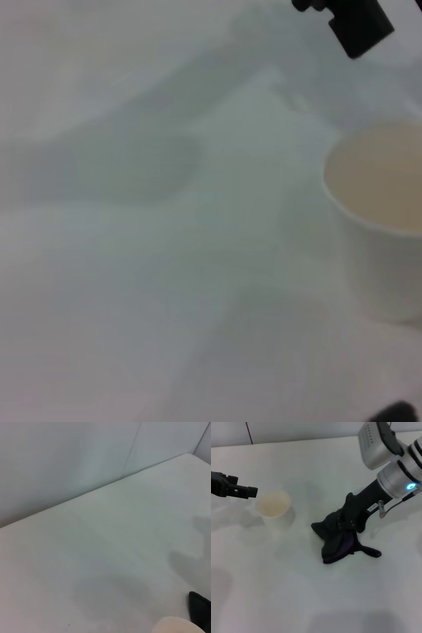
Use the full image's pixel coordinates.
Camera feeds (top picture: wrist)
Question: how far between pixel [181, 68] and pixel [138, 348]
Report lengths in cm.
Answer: Estimated: 26.9 cm.

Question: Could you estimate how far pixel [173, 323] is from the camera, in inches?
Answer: About 11.6 in from the camera.

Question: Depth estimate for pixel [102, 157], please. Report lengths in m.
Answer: Somewhere near 0.402 m.

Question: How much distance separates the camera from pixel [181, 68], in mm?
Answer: Estimated at 468 mm.

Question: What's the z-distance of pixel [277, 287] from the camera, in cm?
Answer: About 30.1 cm.

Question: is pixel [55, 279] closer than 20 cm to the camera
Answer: no

